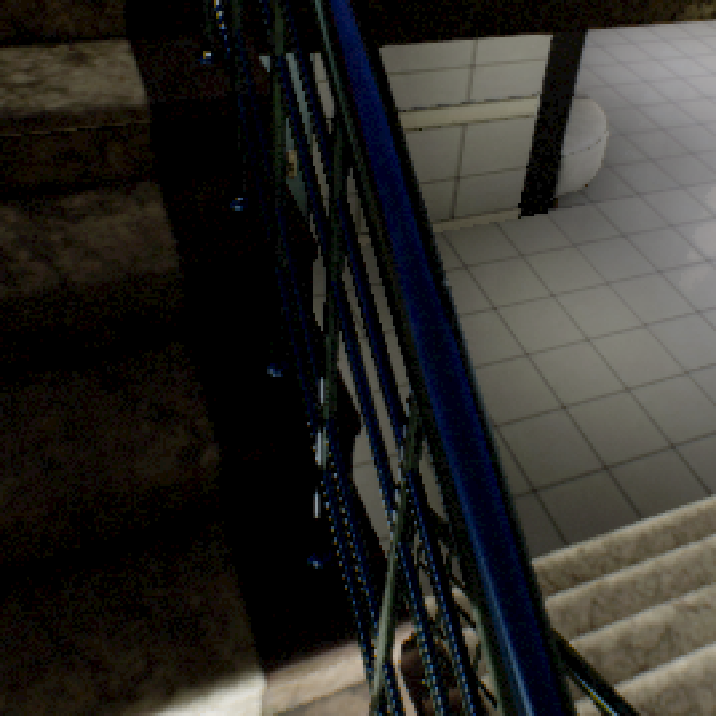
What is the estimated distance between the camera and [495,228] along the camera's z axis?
6.96 meters

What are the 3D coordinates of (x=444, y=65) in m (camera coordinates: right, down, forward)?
(0.63, -2.12, 5.81)

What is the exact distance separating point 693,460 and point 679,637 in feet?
5.32

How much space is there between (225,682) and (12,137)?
970 millimetres

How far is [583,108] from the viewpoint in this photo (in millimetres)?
7280

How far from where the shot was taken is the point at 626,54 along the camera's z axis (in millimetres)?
9654

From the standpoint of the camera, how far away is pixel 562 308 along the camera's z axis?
6284 mm

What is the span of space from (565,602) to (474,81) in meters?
3.60

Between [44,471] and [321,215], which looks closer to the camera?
[321,215]

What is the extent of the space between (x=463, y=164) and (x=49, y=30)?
511 cm

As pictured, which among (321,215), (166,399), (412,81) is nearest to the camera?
(321,215)

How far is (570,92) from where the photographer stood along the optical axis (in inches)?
249

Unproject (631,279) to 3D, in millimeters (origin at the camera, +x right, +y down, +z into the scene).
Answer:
(2175, -659, 6567)

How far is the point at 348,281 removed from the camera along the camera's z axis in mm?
6393

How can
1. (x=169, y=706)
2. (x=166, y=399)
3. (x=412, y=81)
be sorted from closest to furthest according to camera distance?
(x=169, y=706) < (x=166, y=399) < (x=412, y=81)

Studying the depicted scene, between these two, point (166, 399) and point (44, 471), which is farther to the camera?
point (166, 399)

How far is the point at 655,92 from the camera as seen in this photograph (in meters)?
8.97

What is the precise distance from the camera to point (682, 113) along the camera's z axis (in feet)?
28.3

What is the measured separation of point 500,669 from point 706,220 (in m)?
7.25

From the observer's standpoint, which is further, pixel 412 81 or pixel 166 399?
pixel 412 81

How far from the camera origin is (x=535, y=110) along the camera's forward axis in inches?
248

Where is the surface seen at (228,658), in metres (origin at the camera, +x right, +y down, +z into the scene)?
(-0.18, 0.42, 1.41)

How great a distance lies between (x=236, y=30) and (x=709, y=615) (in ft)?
11.9
